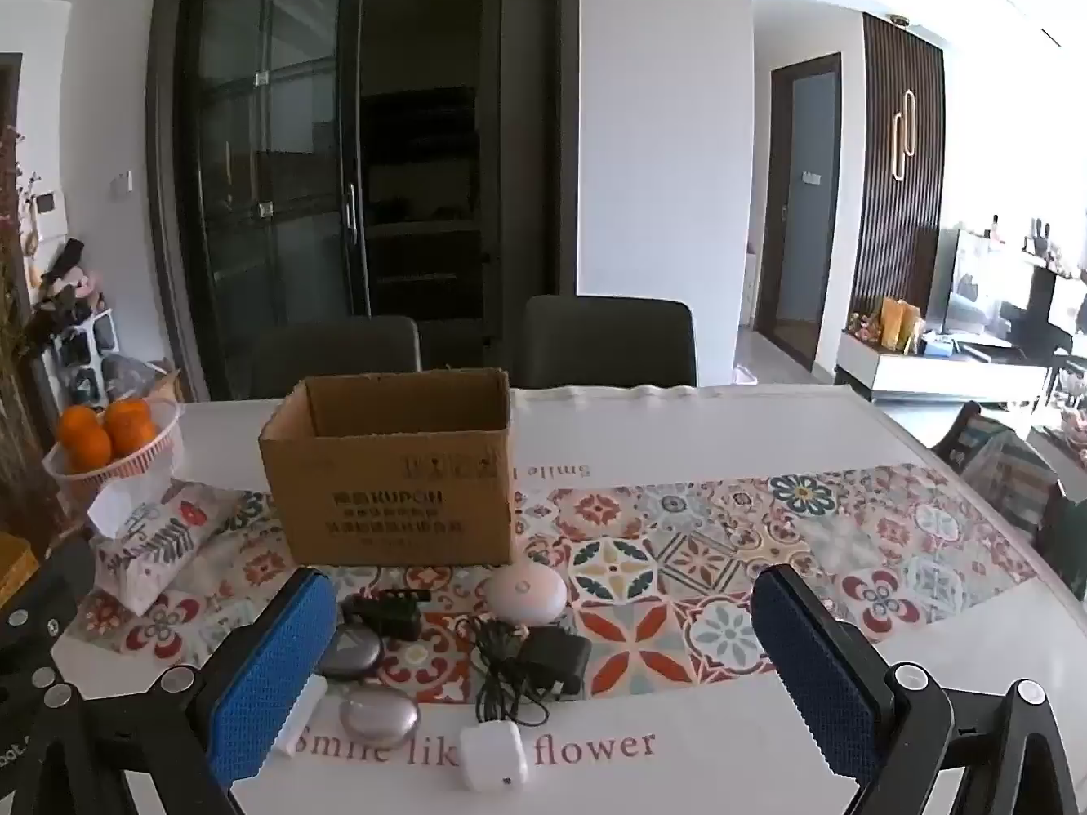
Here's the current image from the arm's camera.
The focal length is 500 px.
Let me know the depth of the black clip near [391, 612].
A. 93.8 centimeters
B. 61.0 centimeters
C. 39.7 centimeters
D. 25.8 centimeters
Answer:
C
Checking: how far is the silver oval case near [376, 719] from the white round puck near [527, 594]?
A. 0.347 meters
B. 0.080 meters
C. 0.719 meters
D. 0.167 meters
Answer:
D
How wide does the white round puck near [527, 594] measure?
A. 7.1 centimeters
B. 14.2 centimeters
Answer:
A
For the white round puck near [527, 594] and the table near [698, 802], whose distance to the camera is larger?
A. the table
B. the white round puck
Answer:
B
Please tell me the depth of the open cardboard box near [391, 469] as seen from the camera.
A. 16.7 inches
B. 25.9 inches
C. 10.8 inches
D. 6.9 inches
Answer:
A
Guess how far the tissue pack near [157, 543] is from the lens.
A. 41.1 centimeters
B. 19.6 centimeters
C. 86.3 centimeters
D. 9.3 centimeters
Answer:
A
